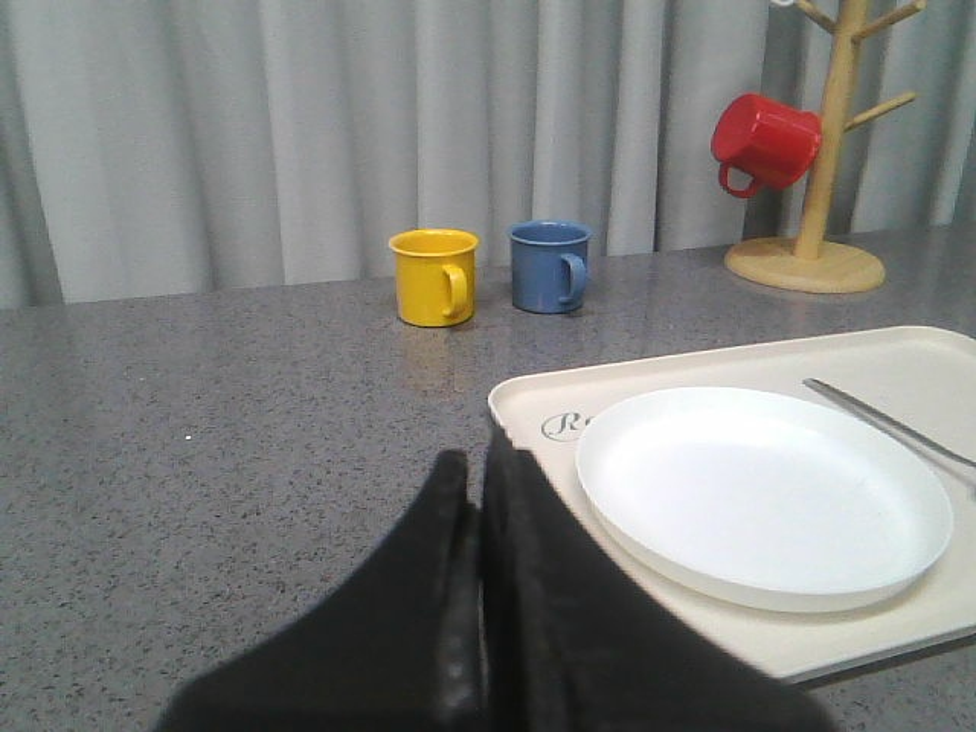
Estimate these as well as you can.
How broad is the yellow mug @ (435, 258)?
7cm

